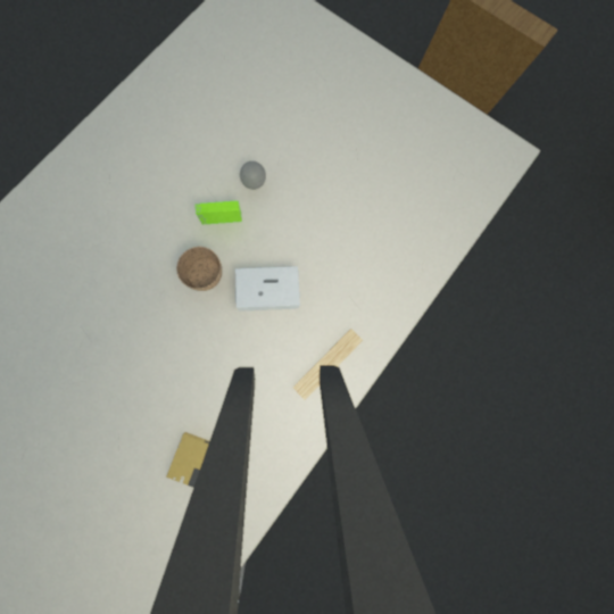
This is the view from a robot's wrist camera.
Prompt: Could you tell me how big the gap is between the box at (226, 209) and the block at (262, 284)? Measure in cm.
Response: 8.9

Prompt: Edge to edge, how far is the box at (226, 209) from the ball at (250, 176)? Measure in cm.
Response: 3.6

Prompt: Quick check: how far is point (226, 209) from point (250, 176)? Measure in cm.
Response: 6.6

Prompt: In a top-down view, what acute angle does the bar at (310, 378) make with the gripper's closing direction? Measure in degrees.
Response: 44

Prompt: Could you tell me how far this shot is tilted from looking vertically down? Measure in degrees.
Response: 10

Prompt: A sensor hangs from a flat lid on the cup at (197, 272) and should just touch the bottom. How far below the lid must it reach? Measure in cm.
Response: 3.7

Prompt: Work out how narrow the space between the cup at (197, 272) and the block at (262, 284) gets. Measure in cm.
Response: 2.0

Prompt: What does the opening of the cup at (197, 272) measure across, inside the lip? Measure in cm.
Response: 6.2

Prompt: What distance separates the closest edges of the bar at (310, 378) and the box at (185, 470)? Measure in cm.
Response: 13.7

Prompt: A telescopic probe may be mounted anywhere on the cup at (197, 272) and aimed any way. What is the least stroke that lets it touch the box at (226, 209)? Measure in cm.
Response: 5.3

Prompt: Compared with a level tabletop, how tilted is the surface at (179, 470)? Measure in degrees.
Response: 0

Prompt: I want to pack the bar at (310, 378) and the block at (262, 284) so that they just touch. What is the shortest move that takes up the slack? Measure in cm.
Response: 7.8

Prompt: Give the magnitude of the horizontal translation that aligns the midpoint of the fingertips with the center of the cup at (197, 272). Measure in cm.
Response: 17.9

